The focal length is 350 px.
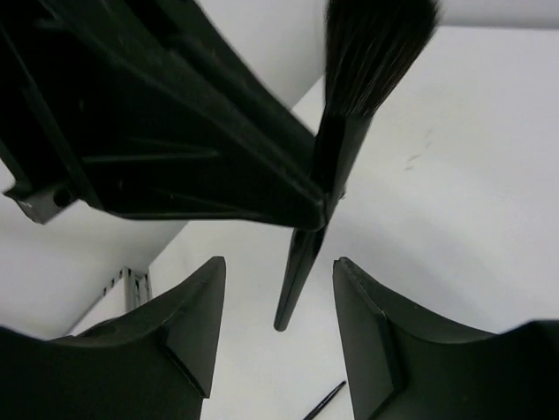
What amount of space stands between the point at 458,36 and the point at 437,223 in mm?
319

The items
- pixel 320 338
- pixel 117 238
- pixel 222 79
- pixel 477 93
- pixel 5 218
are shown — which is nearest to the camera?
pixel 222 79

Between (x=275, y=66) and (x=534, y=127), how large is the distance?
0.553 metres

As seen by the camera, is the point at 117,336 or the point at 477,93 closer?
the point at 117,336

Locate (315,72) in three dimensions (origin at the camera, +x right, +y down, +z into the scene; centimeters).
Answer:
(8.5, -32.2, 81.4)

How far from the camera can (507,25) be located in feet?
1.501

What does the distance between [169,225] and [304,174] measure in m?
0.801

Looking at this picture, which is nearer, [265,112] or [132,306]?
[265,112]

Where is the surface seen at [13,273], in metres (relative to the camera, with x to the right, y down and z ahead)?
(-0.591, 0.142, 0.771)

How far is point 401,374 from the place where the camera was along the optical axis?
0.222ft

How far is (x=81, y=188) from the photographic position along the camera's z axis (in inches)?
4.86

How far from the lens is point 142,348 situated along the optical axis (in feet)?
0.205

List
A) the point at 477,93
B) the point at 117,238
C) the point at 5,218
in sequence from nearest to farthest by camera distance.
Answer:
the point at 477,93 → the point at 5,218 → the point at 117,238

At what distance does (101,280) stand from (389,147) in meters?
0.747

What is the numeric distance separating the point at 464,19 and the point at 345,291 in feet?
1.815

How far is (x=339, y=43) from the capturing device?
0.244 ft

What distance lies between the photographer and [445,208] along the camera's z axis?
1.222ft

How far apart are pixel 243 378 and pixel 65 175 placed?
0.376 m

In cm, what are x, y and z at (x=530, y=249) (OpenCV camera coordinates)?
(22.0, 3.5, 29.7)

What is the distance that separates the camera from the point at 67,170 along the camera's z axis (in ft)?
0.395

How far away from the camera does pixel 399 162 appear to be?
1.483 ft

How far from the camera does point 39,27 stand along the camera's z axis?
0.305 feet

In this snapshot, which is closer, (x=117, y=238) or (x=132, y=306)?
(x=132, y=306)
